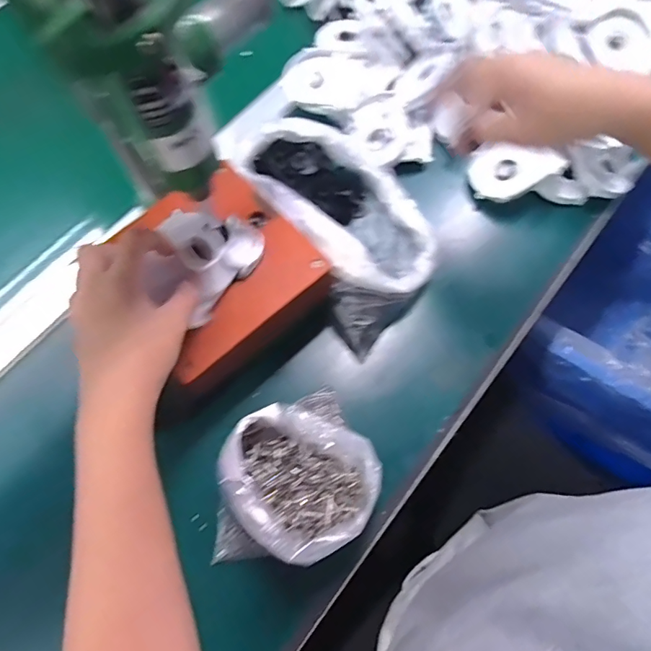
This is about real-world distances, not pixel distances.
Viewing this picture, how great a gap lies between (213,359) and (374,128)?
0.30m

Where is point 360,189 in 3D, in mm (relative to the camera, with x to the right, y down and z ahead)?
(36, -140, 468)

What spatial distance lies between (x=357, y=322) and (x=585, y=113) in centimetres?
22.4

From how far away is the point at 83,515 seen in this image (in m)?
0.25

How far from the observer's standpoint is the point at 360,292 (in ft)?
1.30

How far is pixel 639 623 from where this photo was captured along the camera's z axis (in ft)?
0.70

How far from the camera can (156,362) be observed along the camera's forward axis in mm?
294

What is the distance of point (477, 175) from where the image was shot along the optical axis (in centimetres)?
46.0

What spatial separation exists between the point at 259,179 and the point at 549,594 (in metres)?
0.38

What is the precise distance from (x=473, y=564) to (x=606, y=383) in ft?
1.02

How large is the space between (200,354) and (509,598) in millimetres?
265

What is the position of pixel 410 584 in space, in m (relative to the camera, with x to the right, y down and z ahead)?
(0.088, 0.268, 0.471)

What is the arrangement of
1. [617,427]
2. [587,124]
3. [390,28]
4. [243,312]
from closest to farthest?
1. [587,124]
2. [243,312]
3. [390,28]
4. [617,427]

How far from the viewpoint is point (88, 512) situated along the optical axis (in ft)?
0.83

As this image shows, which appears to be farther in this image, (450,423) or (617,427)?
(617,427)

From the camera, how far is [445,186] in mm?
505

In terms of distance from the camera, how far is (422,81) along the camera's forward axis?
50.9 centimetres

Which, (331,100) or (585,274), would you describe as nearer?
(331,100)

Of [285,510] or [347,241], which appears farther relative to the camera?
[347,241]

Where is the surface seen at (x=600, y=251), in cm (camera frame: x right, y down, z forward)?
(50.5, -13.7, 83.1)

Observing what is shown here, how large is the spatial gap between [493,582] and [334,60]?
1.651 ft

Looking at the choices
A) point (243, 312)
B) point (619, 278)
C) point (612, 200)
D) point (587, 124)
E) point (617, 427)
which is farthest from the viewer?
point (619, 278)

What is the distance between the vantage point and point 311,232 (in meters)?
0.40
